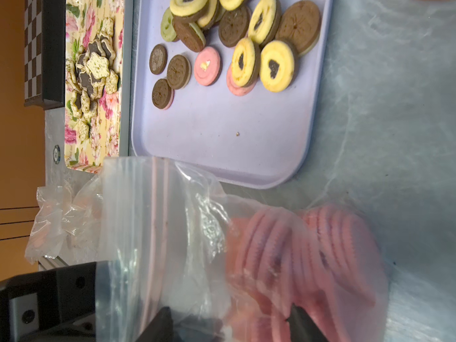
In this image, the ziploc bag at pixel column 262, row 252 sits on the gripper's right.
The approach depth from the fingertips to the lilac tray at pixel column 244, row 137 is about 0.13 m.
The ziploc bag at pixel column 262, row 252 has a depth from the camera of 0.11 m.
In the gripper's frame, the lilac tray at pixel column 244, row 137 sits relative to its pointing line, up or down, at 0.04 m up.
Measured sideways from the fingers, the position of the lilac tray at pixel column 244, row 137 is 0.01 m right.
